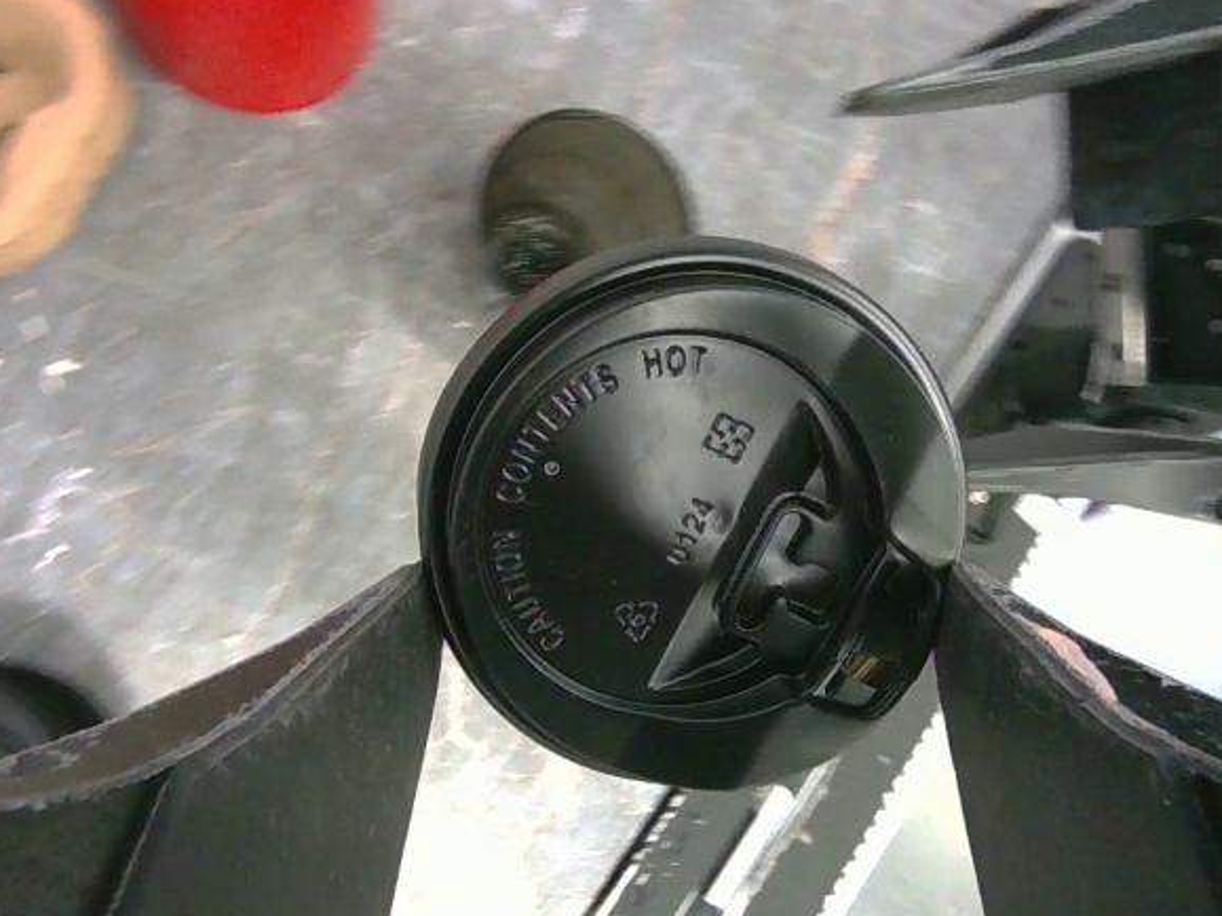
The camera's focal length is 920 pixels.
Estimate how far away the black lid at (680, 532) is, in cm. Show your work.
Real span: about 8.0 cm
Opposite edges: (611, 772), (764, 247)
Span in pixels = sqrt((764 - 611)^2 + (772 - 247)^2) = 547 px
Depth = focal length * real span / span in pixels = 920 * 8.0 / 547 = 13.5 cm
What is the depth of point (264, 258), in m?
0.39
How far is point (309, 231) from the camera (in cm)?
39.7
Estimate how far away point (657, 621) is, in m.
0.14
